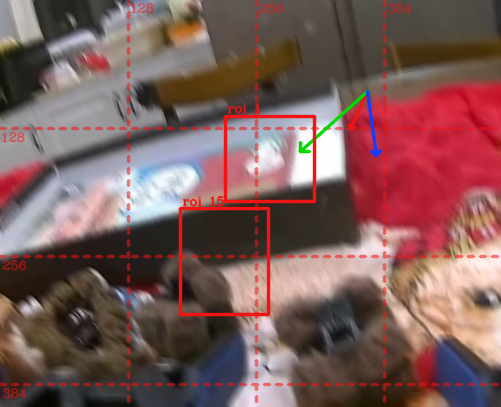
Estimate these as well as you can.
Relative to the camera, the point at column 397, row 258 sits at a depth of 9 in.
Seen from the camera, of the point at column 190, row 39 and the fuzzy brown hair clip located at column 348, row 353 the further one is the point at column 190, row 39.
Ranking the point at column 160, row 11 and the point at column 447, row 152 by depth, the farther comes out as the point at column 160, row 11.
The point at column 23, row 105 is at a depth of 77 in.
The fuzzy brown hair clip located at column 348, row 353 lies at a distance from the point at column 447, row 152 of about 8 in.
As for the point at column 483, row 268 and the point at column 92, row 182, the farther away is the point at column 92, row 182.
